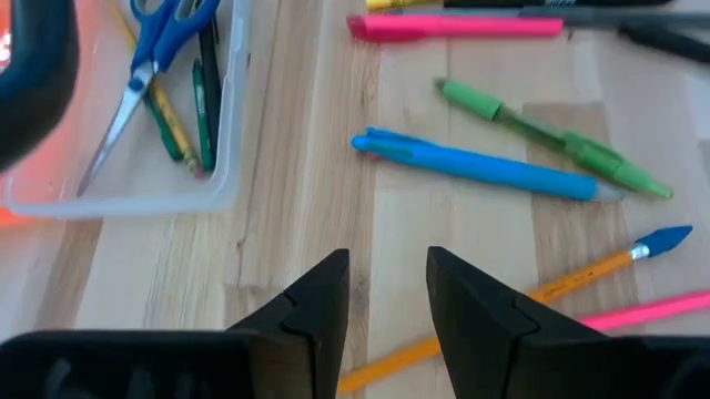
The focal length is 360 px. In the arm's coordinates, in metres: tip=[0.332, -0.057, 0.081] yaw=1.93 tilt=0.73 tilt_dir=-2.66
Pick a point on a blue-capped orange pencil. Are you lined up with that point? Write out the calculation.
Blue-capped orange pencil: pixel (577, 275)
Spot straight below the gripper: (394, 301)
Error right in the picture ≈ 0.093 m
Error up in the picture ≈ 0.011 m
Picture right, in the arm's axes = (cos(yaw), sin(yaw)) = (cos(1.93), sin(1.93)) = (-0.352, 0.936)
Picture up, in the arm's axes = (-sin(yaw), cos(yaw)) = (-0.936, -0.352)
Move = error right × picture right + error up × picture up = 0.093 × (-0.352, 0.936) + 0.011 × (-0.936, -0.352) = (-0.043, 0.083) m
New position = tip + move = (0.332, -0.057) + (-0.043, 0.083) = (0.289, 0.026) m
Distance to move = √((-0.043)² + 0.083²) = 0.093 m
Lined up (within 0.02 m)? 0.093 ≥ 0.02, so no
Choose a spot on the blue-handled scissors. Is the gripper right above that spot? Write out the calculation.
Blue-handled scissors: pixel (156, 55)
Spot straight below the gripper: (394, 301)
Error right in the picture ≈ -0.156 m
Error up in the picture ≈ 0.162 m
Picture right, in the arm's axes = (cos(yaw), sin(yaw)) = (cos(1.93), sin(1.93)) = (-0.352, 0.936)
Picture up, in the arm's axes = (-sin(yaw), cos(yaw)) = (-0.936, -0.352)
Move = error right × picture right + error up × picture up = -0.156 × (-0.352, 0.936) + 0.162 × (-0.936, -0.352) = (-0.097, -0.203) m
New position = tip + move = (0.332, -0.057) + (-0.097, -0.203) = (0.235, -0.260) m
Distance to move = √((-0.097)² + (-0.203)²) = 0.225 m
Lined up (within 0.02 m)? 0.225 ≥ 0.02, so no
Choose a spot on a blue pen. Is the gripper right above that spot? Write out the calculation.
Blue pen: pixel (477, 165)
Spot straight below the gripper: (394, 301)
Error right in the picture ≈ 0.048 m
Error up in the picture ≈ 0.071 m
Picture right, in the arm's axes = (cos(yaw), sin(yaw)) = (cos(1.93), sin(1.93)) = (-0.352, 0.936)
Picture up, in the arm's axes = (-sin(yaw), cos(yaw)) = (-0.936, -0.352)
Move = error right × picture right + error up × picture up = 0.048 × (-0.352, 0.936) + 0.071 × (-0.936, -0.352) = (-0.083, 0.020) m
New position = tip + move = (0.332, -0.057) + (-0.083, 0.020) = (0.249, -0.037) m
Distance to move = √((-0.083)² + 0.020²) = 0.085 m
Lined up (within 0.02 m)? 0.085 ≥ 0.02, so no
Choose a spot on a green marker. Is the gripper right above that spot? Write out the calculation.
Green marker: pixel (555, 137)
Spot straight below the gripper: (394, 301)
Error right in the picture ≈ 0.094 m
Error up in the picture ≈ 0.088 m
Picture right, in the arm's axes = (cos(yaw), sin(yaw)) = (cos(1.93), sin(1.93)) = (-0.352, 0.936)
Picture up, in the arm's axes = (-sin(yaw), cos(yaw)) = (-0.936, -0.352)
Move = error right × picture right + error up × picture up = 0.094 × (-0.352, 0.936) + 0.088 × (-0.936, -0.352) = (-0.115, 0.057) m
New position = tip + move = (0.332, -0.057) + (-0.115, 0.057) = (0.217, 0.000) m
Distance to move = √((-0.115)² + 0.057²) = 0.128 m
Lined up (within 0.02 m)? 0.128 ≥ 0.02, so no
